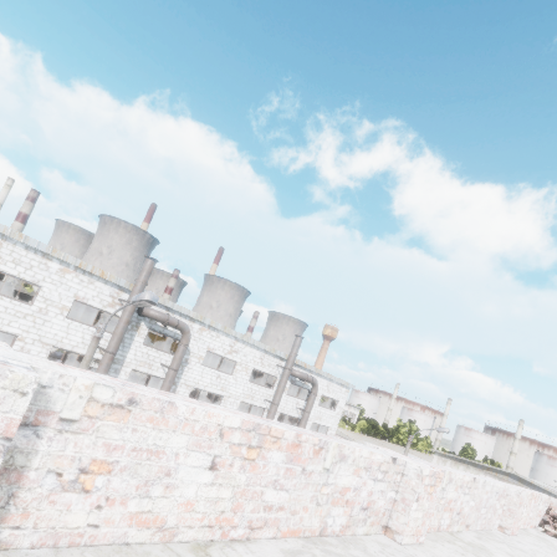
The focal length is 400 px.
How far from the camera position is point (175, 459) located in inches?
87.1

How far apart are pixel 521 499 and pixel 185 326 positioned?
18.9 meters

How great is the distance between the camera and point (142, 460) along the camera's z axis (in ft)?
6.78

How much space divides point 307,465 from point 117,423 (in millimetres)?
1700

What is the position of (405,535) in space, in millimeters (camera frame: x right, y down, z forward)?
(1310, 2666, 3949)

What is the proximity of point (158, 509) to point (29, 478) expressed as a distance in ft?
2.51

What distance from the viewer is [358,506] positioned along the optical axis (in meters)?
3.64

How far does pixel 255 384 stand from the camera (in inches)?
1144

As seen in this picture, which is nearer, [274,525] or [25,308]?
[274,525]

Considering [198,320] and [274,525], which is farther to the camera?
[198,320]

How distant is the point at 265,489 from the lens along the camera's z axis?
9.01 ft

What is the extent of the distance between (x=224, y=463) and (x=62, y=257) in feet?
64.7

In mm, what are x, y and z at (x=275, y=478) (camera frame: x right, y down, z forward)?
(-26, 1476, 2811)

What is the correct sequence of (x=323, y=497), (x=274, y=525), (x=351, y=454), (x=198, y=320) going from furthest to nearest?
(x=198, y=320) → (x=351, y=454) → (x=323, y=497) → (x=274, y=525)

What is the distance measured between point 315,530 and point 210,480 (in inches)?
54.3

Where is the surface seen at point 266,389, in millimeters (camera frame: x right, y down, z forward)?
(-950, 8683, 29915)

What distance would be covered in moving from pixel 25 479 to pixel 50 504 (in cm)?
19

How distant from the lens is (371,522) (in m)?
3.84

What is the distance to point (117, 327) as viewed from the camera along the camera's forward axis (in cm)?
2046

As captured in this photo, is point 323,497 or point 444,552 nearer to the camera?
point 323,497

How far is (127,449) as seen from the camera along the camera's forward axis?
6.57 feet

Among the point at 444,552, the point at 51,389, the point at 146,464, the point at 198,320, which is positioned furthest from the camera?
the point at 198,320

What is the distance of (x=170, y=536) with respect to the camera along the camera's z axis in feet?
7.29
